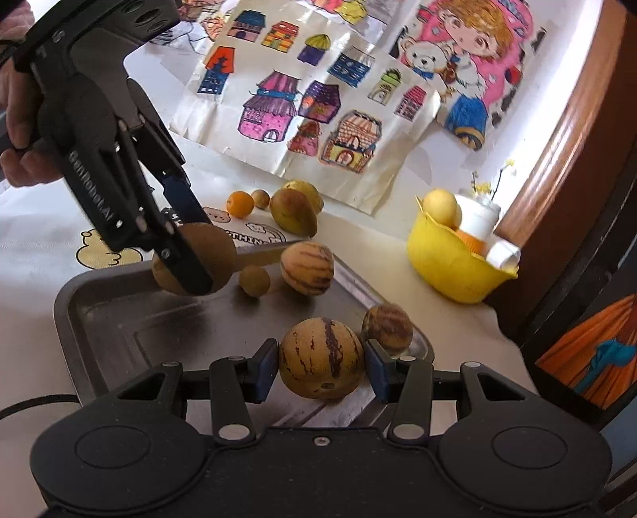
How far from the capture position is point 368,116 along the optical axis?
0.42 metres

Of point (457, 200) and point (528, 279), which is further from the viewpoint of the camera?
point (528, 279)

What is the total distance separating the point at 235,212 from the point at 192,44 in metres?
0.28

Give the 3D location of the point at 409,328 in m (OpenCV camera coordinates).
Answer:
(0.078, 0.047, 0.253)

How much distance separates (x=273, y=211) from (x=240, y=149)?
0.426 feet

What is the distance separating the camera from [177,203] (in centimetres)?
19.4

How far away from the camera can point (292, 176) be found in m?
0.45

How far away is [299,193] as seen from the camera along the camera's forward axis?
0.37 m

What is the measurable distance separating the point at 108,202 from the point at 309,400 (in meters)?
0.17

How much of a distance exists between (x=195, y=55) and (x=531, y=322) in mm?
875

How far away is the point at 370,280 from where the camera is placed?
0.38m

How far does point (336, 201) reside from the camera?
0.50 meters

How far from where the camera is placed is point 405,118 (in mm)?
426

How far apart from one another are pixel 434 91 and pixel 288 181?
0.951 ft

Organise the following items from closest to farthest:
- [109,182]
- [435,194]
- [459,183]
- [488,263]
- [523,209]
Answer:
1. [109,182]
2. [488,263]
3. [435,194]
4. [523,209]
5. [459,183]

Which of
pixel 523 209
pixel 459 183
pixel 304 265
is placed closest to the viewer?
pixel 304 265

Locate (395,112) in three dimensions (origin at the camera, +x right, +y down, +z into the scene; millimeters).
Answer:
(119, -260, 419)

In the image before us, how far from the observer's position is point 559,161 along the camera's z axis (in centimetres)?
38.0

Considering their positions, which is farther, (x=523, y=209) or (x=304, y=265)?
(x=523, y=209)

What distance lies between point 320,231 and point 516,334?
56.9cm

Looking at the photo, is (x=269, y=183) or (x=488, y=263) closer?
(x=488, y=263)

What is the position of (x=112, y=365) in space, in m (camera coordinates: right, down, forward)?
(-0.127, 0.055, 0.143)

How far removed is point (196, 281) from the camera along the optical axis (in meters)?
0.16
